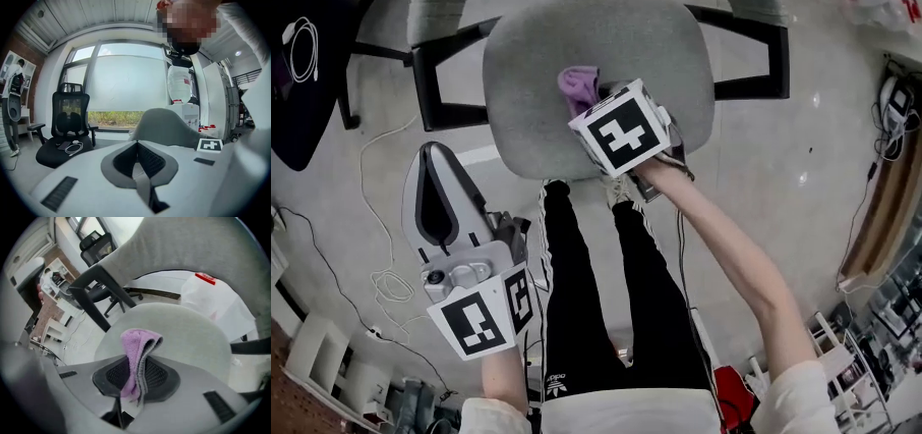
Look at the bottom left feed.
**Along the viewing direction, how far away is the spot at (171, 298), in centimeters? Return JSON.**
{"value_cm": 80.4}

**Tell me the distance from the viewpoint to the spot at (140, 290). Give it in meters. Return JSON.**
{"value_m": 1.012}

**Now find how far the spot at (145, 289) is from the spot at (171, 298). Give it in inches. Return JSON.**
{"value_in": 16.6}

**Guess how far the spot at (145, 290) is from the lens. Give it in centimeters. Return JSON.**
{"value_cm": 97.3}

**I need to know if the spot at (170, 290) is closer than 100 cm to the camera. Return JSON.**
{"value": true}

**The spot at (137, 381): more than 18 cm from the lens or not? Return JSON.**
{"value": false}

